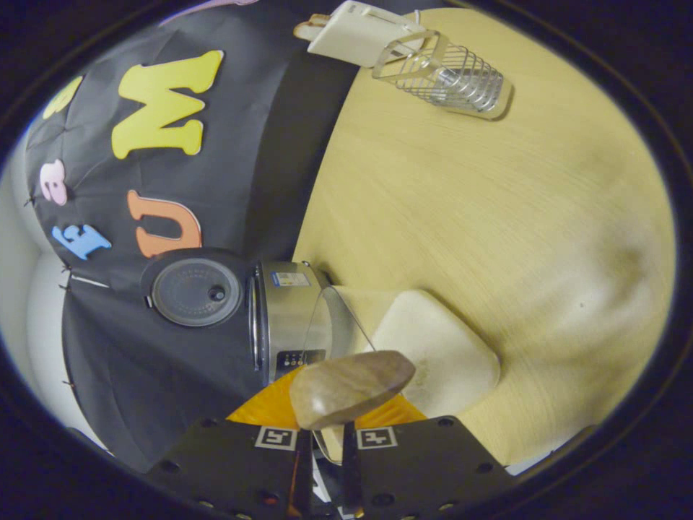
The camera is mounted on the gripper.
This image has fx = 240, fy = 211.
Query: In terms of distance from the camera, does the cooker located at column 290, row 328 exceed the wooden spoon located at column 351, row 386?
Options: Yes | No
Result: Yes
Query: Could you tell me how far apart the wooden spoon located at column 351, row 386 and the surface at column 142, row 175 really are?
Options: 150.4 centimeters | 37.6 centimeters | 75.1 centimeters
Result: 75.1 centimeters
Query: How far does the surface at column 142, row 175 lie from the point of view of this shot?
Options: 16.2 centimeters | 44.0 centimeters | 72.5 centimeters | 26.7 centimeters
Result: 44.0 centimeters
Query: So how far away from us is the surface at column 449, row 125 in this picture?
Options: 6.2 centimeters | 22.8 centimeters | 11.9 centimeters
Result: 22.8 centimeters
